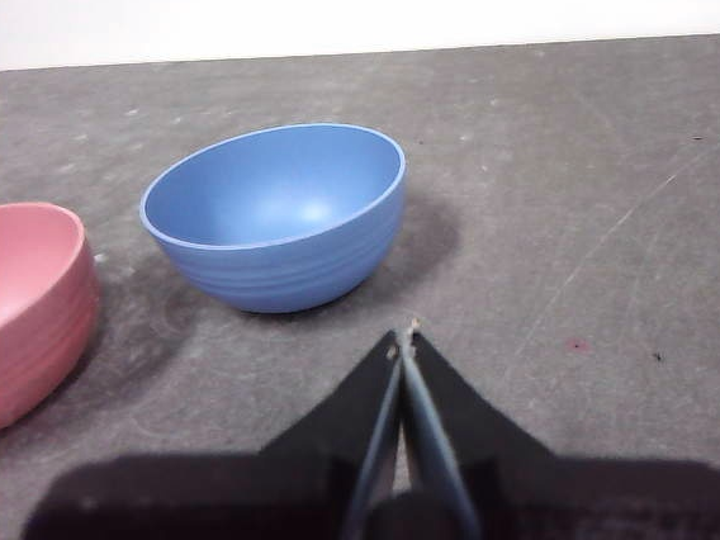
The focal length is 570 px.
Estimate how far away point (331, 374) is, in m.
0.291
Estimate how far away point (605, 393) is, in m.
0.263
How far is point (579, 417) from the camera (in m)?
0.254
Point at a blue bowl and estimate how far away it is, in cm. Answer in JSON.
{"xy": [275, 219], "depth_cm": 38.6}
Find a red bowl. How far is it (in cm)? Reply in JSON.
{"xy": [31, 315], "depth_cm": 24.7}
